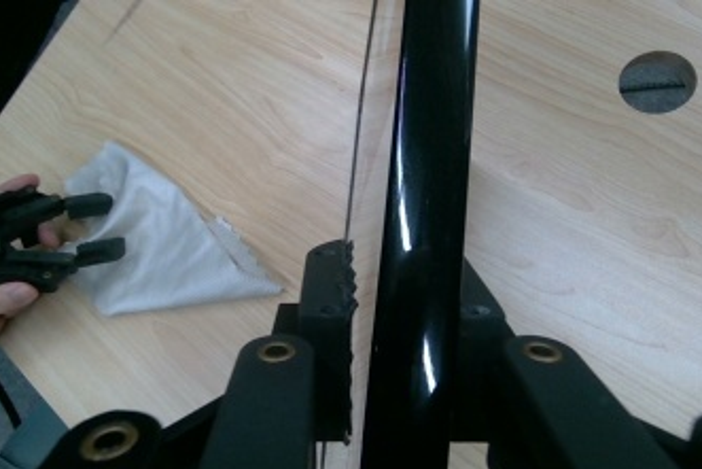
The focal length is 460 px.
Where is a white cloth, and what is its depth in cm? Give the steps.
Pixel: (187, 264)
Opposite edges: (97, 307), (199, 211)
Apparent size = √((199 - 97)² + (307 - 211)²) = 140 px
Physical size ≈ 13.5 cm
Depth = focal length × physical size / apparent size = 460 × 13.5 / 140 = 44.4 cm
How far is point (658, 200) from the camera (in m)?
0.322
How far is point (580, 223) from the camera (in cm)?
33.4
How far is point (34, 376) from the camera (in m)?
0.441
